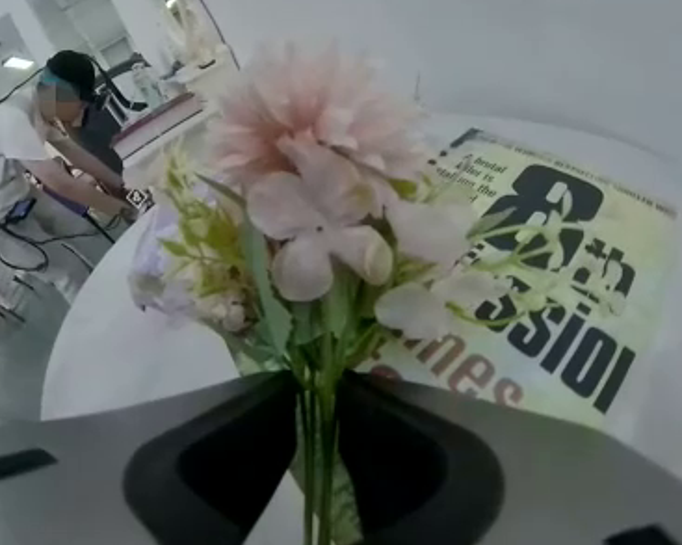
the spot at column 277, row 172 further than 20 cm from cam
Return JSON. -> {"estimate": false}
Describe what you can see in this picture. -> A gripper holds a bunch of pink and white flowers above a round white table with a printed sheet on it, while a person in a dark cap leans over in the background.
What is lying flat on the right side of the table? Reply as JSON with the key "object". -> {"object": "poster or magazine with large printed text"}
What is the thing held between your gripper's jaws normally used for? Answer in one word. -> Decoration
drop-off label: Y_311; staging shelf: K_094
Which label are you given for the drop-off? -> The drop-off label is Y_311.
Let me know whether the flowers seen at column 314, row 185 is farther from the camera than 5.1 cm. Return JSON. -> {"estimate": true}
